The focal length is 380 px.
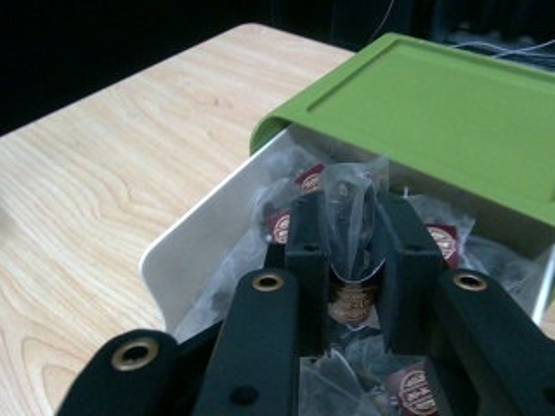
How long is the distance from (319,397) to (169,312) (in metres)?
0.08

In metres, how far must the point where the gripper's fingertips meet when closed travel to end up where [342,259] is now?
0.02

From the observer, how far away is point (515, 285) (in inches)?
5.98

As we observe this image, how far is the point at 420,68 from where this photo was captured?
0.22m

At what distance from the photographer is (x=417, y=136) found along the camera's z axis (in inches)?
6.77

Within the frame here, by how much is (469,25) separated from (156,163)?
206.3 centimetres

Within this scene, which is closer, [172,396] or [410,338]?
[172,396]

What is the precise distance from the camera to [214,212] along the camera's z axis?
0.577 ft

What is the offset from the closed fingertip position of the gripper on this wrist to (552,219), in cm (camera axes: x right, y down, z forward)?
(8.0, -0.2, 1.5)

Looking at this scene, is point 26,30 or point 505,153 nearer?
point 505,153

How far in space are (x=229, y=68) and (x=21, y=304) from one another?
0.36 meters

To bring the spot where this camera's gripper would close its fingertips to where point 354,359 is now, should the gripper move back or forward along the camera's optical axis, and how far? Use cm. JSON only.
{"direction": "forward", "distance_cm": 3.4}

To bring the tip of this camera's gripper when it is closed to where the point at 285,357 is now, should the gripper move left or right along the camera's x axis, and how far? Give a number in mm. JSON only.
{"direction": "left", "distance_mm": 17}

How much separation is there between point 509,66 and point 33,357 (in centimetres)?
33.9

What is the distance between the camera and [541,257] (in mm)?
142

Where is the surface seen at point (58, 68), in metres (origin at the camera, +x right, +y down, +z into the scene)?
(-0.460, -0.294, 0.832)

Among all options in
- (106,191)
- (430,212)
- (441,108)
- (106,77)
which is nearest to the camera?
(430,212)

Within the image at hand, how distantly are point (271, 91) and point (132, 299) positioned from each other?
291 millimetres

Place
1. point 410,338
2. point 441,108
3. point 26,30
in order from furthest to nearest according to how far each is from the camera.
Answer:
point 26,30 > point 441,108 > point 410,338

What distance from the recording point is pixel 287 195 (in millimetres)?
185

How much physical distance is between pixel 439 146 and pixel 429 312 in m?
0.11

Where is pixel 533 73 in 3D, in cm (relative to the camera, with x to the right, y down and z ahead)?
(14.5, -7.6, 20.0)

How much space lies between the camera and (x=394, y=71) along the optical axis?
218mm

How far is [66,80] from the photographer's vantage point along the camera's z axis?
0.85 metres

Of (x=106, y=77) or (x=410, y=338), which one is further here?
(x=106, y=77)

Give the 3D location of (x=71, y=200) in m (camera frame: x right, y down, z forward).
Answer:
(-0.180, -0.007, 0.347)

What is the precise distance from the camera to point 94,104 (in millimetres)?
461
